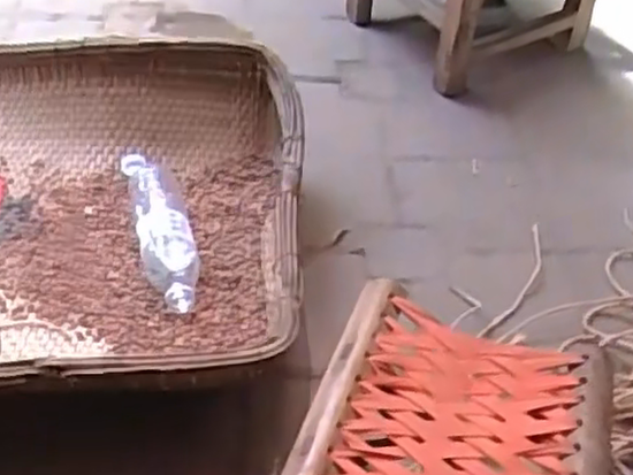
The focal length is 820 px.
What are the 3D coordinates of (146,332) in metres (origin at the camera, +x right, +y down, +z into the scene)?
(-0.187, 0.105, 0.896)

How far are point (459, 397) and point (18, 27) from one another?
1170 mm

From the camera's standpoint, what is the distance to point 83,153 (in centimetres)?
113.0

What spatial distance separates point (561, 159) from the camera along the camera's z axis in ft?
4.279

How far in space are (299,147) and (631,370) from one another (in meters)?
0.461

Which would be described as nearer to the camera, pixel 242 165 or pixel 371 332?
pixel 371 332

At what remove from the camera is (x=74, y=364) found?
2.226 ft

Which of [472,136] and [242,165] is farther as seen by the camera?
[472,136]

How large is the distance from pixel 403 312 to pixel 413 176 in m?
0.512

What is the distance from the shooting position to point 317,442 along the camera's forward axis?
23.78 inches

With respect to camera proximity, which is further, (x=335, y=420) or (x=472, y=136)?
(x=472, y=136)

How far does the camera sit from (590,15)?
1486mm

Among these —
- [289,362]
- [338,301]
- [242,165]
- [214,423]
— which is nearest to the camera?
[214,423]

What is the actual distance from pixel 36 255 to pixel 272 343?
40.3 centimetres

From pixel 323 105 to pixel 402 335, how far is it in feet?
2.398

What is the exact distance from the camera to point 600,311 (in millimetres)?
985

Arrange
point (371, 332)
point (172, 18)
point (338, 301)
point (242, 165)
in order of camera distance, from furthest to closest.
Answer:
point (172, 18)
point (242, 165)
point (338, 301)
point (371, 332)

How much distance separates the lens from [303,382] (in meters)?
0.883

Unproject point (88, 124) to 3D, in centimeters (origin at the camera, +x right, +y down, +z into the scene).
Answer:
(-32.2, -15.8, 115.8)

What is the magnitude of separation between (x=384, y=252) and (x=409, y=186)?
154mm

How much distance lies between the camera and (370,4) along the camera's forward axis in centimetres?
156.7

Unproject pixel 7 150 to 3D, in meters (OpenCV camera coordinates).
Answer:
(-0.429, -0.121, 1.135)

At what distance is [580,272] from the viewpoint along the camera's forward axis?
107.7 centimetres
